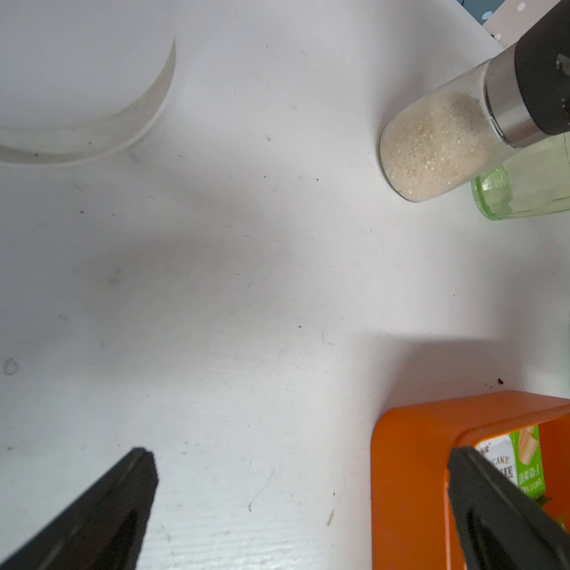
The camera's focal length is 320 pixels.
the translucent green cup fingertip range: 10.0 inches
